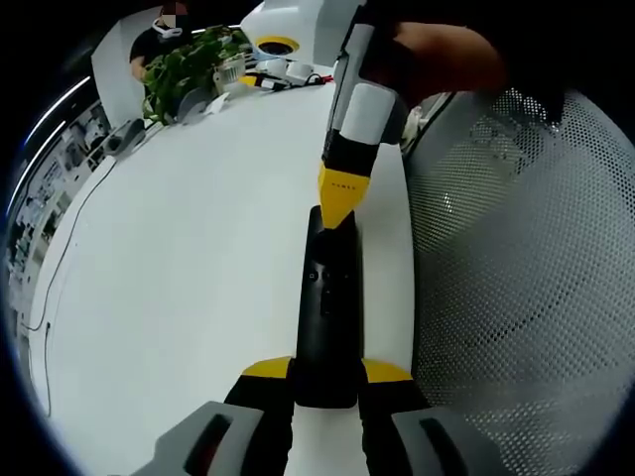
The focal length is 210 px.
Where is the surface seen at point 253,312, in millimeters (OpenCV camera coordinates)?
(-53, 43, 138)

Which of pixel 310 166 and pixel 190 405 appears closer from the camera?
pixel 190 405

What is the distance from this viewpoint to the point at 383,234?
0.563 ft

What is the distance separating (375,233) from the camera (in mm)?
172

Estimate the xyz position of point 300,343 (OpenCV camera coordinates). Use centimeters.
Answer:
(-1.7, 5.5, 11.7)

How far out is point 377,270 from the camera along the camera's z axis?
15.5cm

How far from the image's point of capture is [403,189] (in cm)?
20.2

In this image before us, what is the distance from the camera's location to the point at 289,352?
124 millimetres

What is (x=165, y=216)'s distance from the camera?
0.192 metres

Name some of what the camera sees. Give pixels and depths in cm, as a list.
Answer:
- black remote (327, 307): 12.8 cm

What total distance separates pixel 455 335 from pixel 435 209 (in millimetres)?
111

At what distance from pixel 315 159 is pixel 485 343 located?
0.799ft

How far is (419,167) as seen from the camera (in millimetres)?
206

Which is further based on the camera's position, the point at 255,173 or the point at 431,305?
the point at 255,173

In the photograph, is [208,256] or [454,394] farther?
[208,256]

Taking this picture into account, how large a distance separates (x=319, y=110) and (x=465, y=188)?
1.000 ft

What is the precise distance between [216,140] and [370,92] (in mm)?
317

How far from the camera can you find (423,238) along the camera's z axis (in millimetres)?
174
